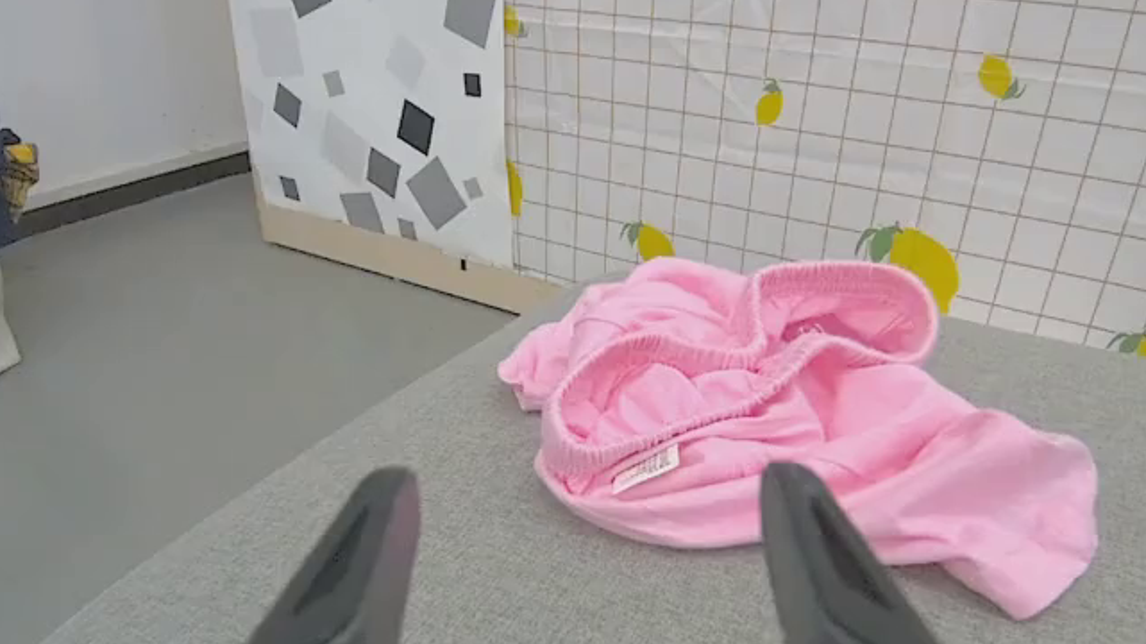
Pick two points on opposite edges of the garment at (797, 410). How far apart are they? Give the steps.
Real size ≈ 25.0 cm
Edge pixels: (510, 352), (1097, 471)
Size in the image = √((1097 − 510)² + (471 − 352)²) = 599 px
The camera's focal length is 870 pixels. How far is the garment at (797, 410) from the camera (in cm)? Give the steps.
Depth = focal length × real size ÷ size in the image = 870 × 25.0 ÷ 599 = 36.3 cm
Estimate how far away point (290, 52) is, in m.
1.33
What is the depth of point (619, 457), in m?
0.33
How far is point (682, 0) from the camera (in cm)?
98.6
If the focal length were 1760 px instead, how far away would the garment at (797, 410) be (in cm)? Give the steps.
Depth = focal length × real size ÷ size in the image = 1760 × 25.0 ÷ 599 = 73.5 cm
